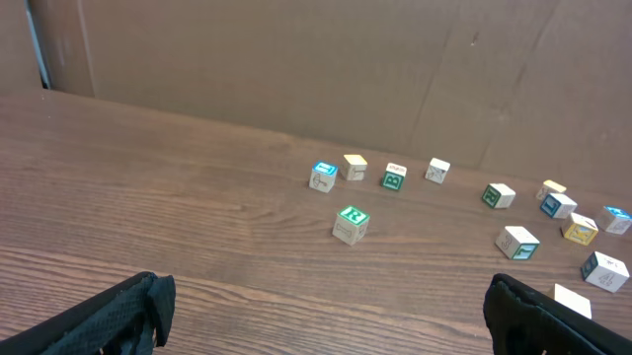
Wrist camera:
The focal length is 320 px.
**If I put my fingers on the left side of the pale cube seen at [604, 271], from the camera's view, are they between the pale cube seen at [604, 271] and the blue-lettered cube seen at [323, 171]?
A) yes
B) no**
A)

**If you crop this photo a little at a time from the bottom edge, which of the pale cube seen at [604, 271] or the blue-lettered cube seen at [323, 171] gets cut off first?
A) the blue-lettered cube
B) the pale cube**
B)

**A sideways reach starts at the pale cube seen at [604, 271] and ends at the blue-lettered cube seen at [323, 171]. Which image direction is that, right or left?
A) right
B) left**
B)

